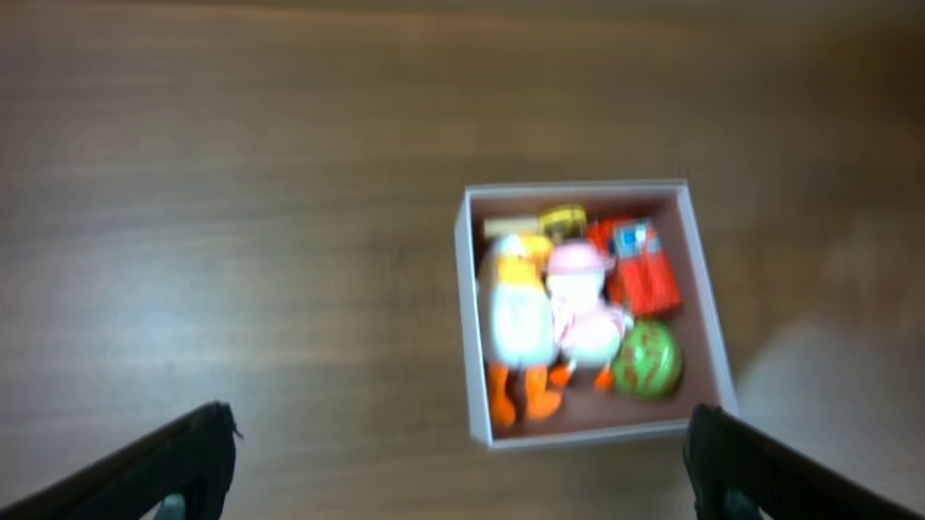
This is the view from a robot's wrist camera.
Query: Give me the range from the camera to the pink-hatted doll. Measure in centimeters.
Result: about 37.5 cm
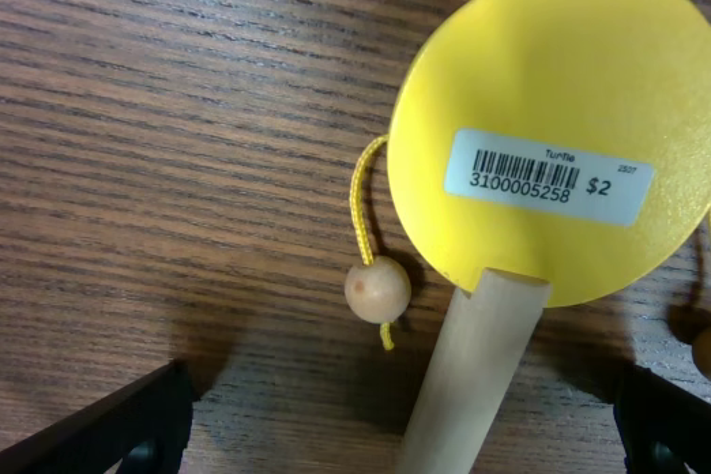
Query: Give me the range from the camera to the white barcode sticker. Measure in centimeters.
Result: about 6.4 cm
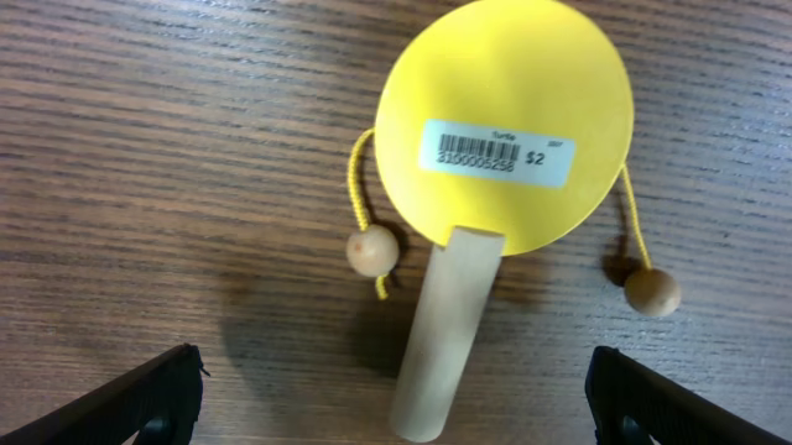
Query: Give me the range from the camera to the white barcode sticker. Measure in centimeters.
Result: about 7.7 cm
